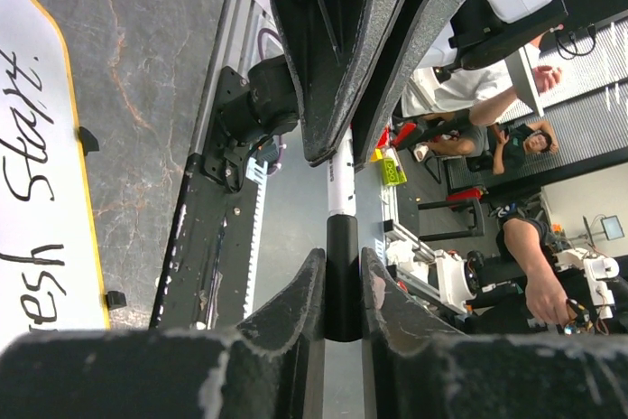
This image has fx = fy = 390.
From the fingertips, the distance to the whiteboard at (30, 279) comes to 0.231 metres.
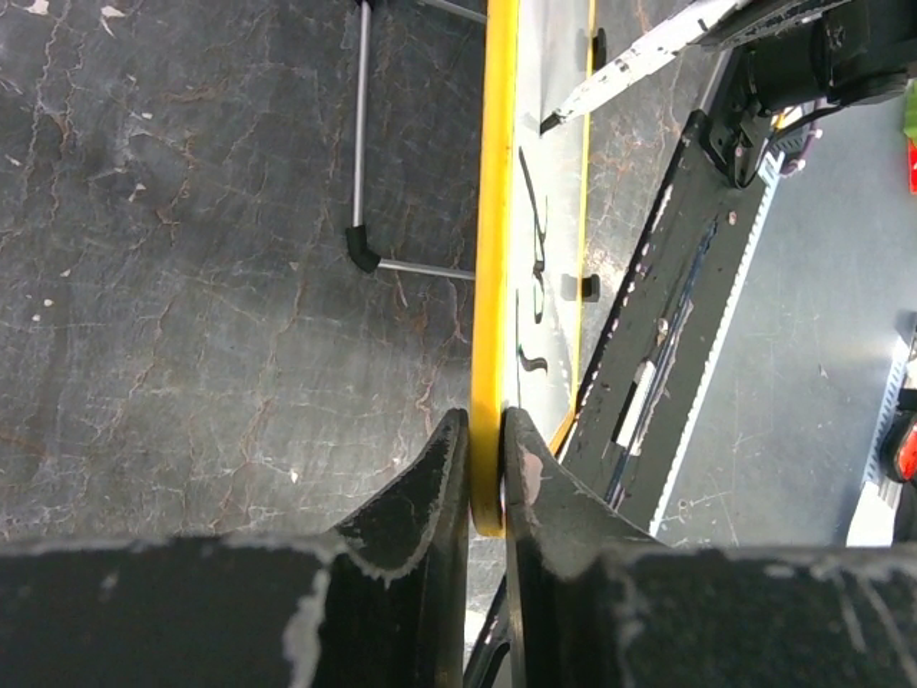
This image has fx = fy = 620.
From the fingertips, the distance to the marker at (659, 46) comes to 0.115 metres.
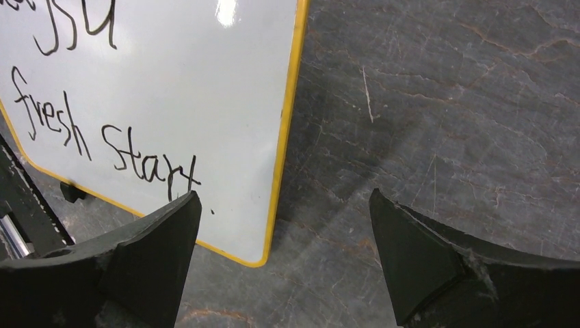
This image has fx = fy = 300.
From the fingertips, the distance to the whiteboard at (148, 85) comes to 0.163 metres.
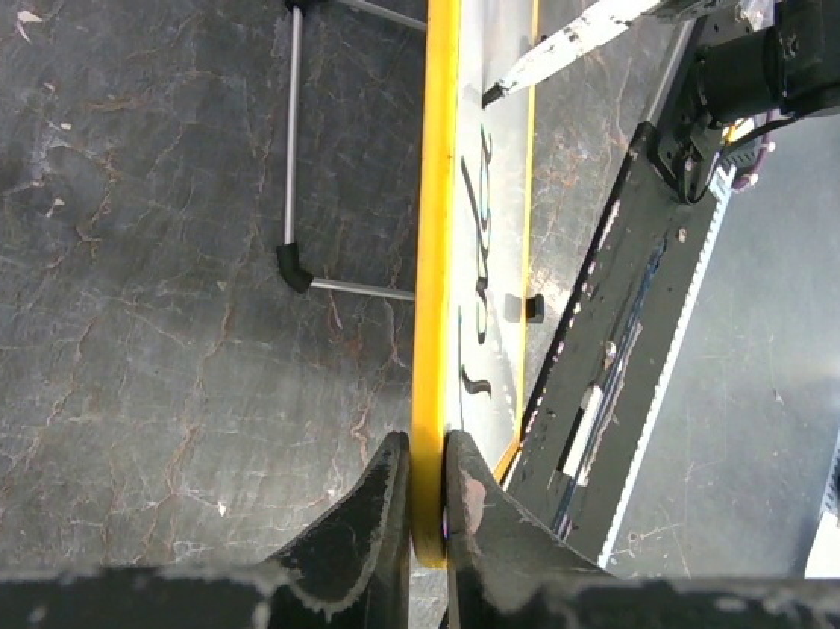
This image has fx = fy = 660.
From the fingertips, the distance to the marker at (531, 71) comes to 0.105 metres.
